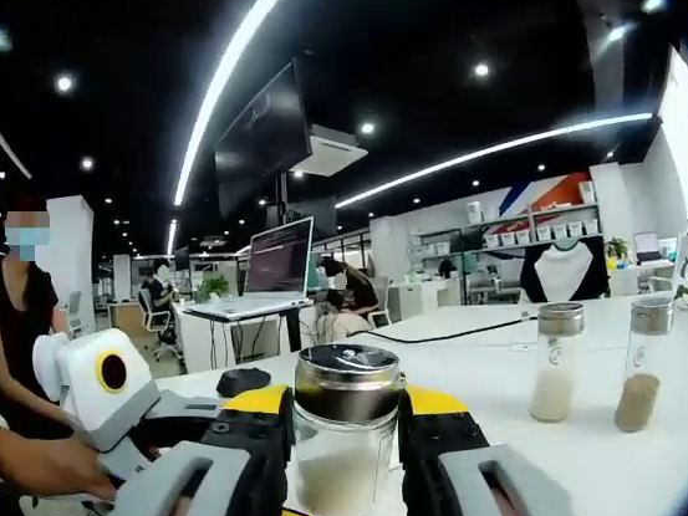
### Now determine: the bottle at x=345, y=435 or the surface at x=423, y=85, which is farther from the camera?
the surface at x=423, y=85

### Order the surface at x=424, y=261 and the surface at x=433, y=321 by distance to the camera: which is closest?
the surface at x=433, y=321

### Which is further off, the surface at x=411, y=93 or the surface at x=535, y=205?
the surface at x=535, y=205

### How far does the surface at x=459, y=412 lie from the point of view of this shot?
8 centimeters

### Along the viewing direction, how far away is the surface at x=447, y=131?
336 centimeters

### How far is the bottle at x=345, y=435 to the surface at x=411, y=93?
332 centimeters

